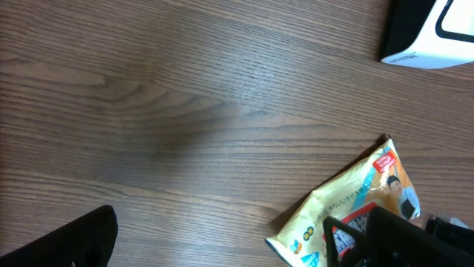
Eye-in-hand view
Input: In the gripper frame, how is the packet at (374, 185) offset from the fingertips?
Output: right by 188 millimetres / down by 135 millimetres / forward by 194 millimetres
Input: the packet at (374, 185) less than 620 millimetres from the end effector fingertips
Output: yes
